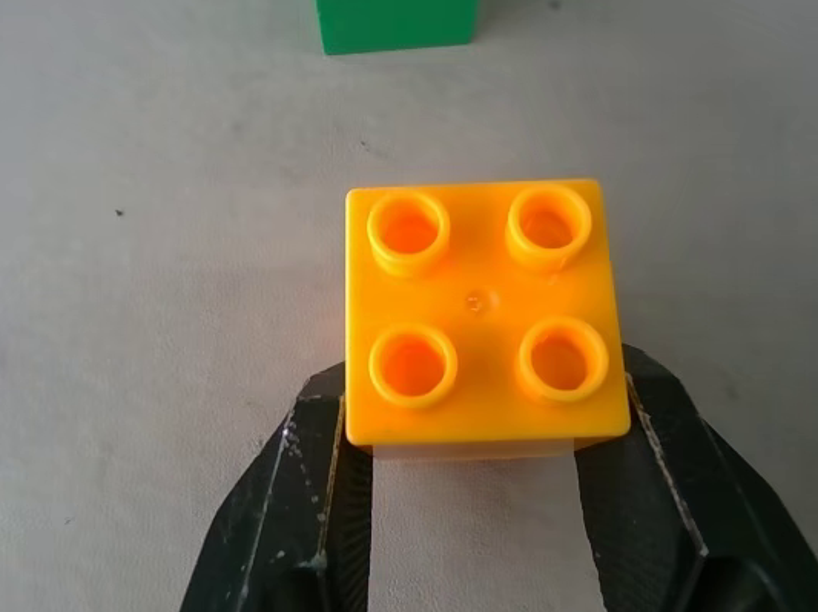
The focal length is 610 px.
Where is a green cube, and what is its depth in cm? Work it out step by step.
Pixel: (395, 8)
Edges: (316, 10), (478, 10)
Span in the image = 478 − 316 = 162 px
Actual span ≈ 3.5 cm
Distance from the camera = focal length × actual span / span in the image = 610 × 3.5 / 162 = 13.2 cm
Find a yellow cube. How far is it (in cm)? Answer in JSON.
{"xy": [482, 315], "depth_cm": 7.3}
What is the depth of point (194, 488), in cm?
11.1
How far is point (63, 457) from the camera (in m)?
0.112
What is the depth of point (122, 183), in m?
0.128
